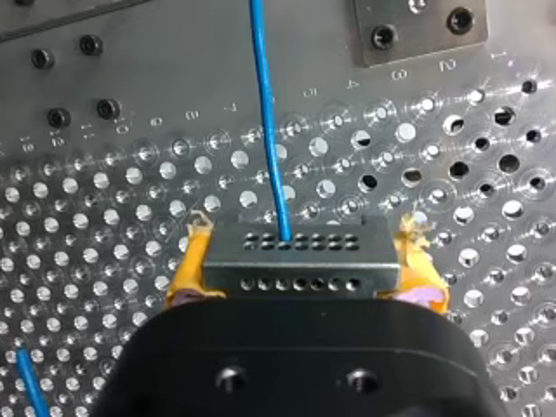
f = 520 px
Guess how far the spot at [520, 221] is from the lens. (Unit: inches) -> 9.1
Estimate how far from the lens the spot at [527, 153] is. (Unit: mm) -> 220
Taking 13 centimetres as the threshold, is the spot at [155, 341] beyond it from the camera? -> no
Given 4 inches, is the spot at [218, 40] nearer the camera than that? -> no
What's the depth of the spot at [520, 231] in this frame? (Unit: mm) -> 233
